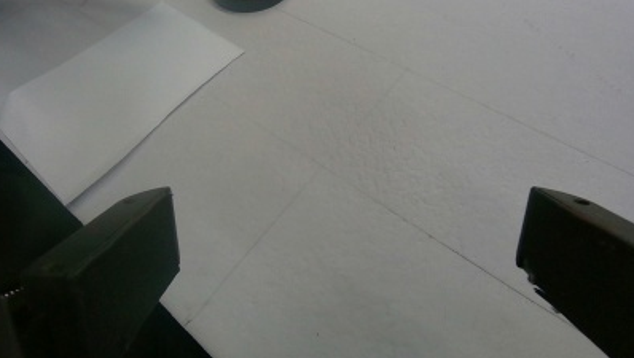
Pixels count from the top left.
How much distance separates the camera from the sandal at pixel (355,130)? no sandal visible
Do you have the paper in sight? yes
